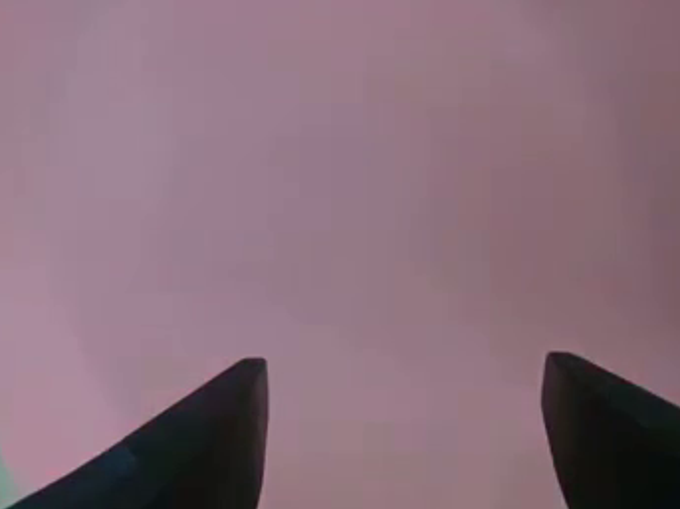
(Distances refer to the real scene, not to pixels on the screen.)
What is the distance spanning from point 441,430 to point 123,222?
0.362ft

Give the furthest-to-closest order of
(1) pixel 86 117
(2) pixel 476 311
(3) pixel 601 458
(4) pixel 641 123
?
1. (1) pixel 86 117
2. (2) pixel 476 311
3. (4) pixel 641 123
4. (3) pixel 601 458

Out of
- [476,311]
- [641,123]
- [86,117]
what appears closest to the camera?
[641,123]

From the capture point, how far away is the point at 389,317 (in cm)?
16.3

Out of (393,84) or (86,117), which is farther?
(86,117)

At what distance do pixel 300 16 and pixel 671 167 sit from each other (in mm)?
88

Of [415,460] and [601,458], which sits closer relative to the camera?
[601,458]

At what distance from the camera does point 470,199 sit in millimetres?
146

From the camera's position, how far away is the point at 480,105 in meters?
0.139

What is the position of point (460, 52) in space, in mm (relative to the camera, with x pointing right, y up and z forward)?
(26, 43, 138)

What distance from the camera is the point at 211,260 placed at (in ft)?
0.600

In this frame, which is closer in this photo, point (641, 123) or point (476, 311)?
point (641, 123)

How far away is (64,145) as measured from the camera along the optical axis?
0.644ft

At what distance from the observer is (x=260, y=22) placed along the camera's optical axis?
15.7 cm

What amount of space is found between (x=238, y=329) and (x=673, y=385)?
11.2cm

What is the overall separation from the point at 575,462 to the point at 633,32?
82 mm

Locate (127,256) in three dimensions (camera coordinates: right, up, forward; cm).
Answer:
(-6.5, -0.1, 19.7)

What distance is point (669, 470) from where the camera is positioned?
6.9cm

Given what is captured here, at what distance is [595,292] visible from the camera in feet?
0.455

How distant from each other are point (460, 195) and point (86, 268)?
12.6 centimetres

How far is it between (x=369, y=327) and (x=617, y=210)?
66 mm

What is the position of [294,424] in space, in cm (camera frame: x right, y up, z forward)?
(-1.3, -5.0, 18.6)

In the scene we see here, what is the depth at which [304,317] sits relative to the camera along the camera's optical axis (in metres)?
0.174
